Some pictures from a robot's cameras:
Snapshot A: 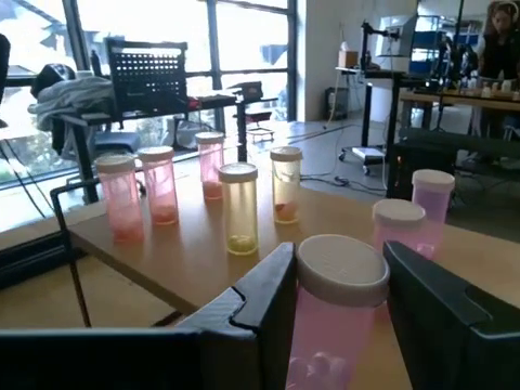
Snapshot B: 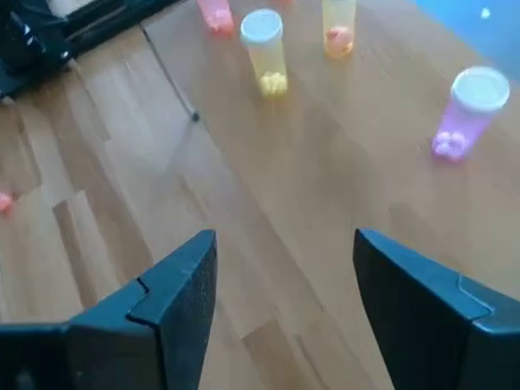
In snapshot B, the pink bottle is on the right.
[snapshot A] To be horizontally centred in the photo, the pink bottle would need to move right.
